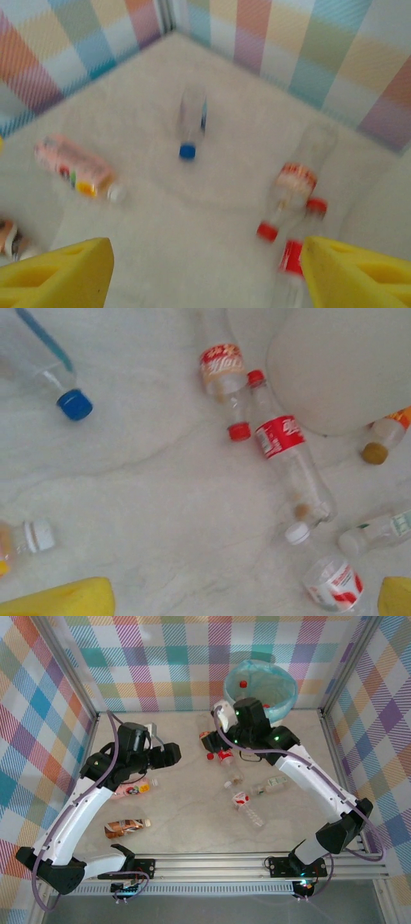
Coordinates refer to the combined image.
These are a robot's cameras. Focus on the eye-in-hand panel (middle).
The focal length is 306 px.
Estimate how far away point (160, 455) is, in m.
0.399
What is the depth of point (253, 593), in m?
0.405
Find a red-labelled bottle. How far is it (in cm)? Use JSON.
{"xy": [291, 458], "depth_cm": 42.7}
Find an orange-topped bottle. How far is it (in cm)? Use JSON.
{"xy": [388, 434], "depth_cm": 53.8}
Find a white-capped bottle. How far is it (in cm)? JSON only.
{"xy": [333, 585], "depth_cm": 39.0}
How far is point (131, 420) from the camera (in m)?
0.395
